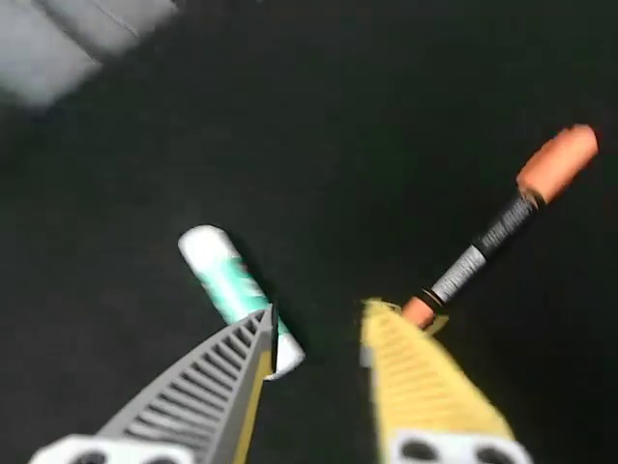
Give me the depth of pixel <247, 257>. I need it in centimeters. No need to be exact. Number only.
24

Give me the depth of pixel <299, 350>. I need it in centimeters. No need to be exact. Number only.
21

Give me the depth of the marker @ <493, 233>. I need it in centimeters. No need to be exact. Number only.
21

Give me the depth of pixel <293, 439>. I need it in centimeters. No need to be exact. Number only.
20

